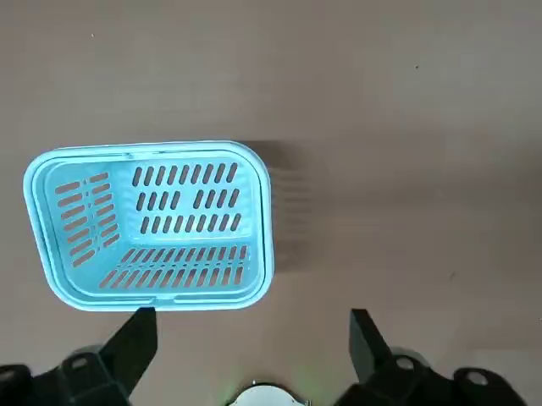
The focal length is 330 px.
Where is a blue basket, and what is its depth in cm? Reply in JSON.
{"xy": [161, 226], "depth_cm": 62.7}
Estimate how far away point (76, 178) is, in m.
0.495
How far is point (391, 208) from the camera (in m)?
0.605
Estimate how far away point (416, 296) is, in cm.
65.5
